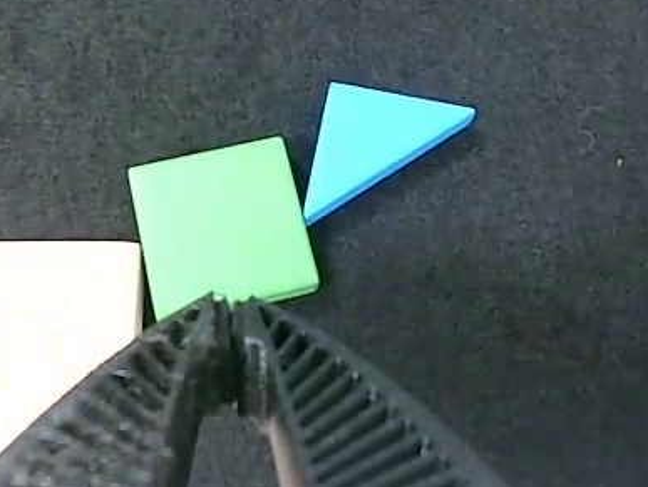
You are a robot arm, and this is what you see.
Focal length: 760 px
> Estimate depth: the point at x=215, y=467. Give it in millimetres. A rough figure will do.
160
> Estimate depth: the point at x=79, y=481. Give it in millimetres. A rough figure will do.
89
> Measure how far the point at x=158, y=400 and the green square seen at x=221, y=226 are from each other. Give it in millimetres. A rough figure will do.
66
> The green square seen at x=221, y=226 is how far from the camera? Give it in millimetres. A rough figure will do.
165
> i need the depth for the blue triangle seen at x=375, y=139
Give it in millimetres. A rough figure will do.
173
